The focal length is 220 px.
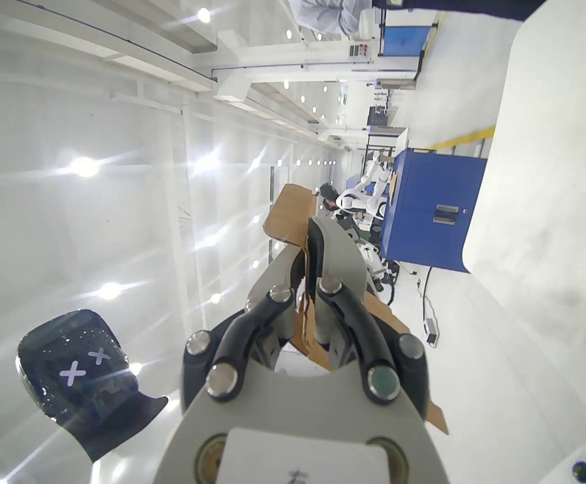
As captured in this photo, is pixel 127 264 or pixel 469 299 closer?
pixel 469 299

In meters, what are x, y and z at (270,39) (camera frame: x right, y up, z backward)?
(-0.728, 4.227, -4.735)

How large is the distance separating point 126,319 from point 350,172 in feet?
22.735

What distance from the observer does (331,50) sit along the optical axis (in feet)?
13.366

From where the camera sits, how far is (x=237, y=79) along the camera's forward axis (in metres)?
4.153

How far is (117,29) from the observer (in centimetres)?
274.0

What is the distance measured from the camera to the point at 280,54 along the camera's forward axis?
405.3cm

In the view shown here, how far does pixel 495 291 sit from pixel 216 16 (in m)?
5.479

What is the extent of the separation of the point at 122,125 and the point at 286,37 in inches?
171.15

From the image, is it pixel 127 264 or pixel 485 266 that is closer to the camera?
pixel 485 266

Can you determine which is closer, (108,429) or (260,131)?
(108,429)

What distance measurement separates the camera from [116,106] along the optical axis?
2.996 meters

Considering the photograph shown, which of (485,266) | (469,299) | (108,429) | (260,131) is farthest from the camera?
(260,131)

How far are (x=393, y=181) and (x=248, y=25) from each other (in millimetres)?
5027

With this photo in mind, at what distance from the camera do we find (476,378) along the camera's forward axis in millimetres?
1496

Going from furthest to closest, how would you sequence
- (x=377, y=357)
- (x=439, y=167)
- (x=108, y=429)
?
1. (x=439, y=167)
2. (x=108, y=429)
3. (x=377, y=357)

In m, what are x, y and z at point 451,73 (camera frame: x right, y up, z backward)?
(2.066, 2.187, -2.996)

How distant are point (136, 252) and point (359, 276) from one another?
416.9 centimetres

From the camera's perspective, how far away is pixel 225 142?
4.714m

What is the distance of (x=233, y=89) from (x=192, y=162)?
164.4 centimetres

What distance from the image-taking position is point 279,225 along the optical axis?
12.0 cm

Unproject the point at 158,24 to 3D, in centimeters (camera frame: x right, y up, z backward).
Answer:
(-230.0, 323.2, -315.3)

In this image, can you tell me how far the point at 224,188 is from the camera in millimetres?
4678
